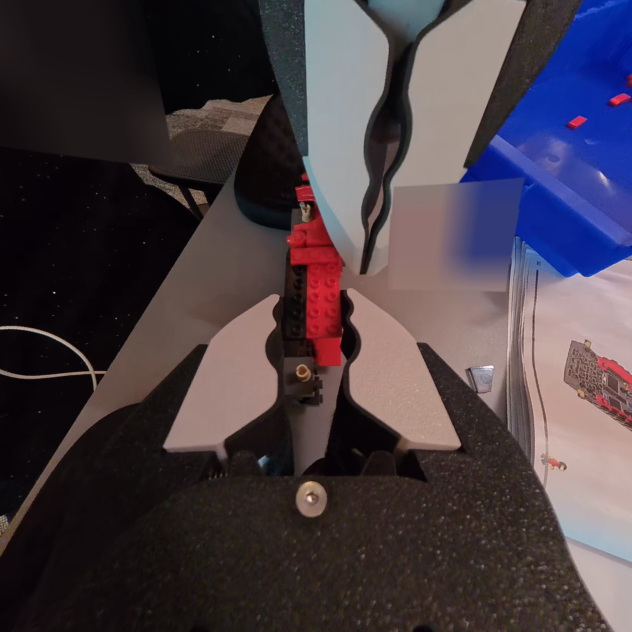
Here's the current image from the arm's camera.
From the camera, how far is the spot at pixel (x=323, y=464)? Approx. 0.150m.
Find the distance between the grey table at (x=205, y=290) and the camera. Approx. 0.202m.
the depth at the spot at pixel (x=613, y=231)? Approx. 0.145m.
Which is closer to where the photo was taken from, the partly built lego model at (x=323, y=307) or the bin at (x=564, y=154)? The partly built lego model.
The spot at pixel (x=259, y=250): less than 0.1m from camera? No.
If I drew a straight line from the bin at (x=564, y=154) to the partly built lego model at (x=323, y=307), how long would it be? Approx. 0.288m.
